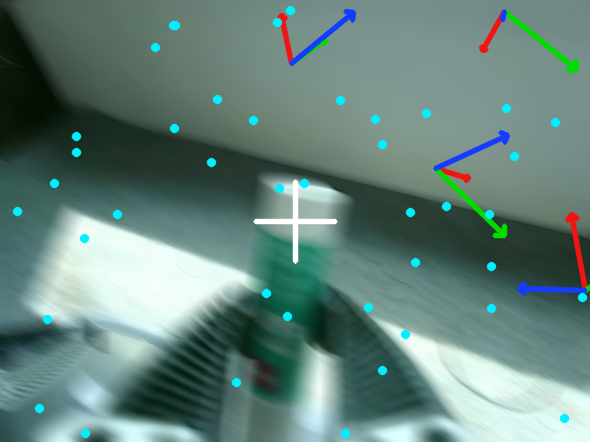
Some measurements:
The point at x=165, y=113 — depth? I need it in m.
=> 0.607 meters
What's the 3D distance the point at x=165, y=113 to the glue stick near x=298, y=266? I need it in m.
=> 0.558 meters
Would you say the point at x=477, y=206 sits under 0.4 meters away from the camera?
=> No
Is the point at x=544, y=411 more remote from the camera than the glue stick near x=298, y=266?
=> Yes
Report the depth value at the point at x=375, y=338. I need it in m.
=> 0.103 meters
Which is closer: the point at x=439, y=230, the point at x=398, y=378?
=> The point at x=398, y=378
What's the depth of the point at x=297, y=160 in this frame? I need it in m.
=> 0.557 meters
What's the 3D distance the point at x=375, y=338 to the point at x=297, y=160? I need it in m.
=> 0.468 meters
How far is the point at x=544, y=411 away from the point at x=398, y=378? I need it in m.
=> 0.330 meters
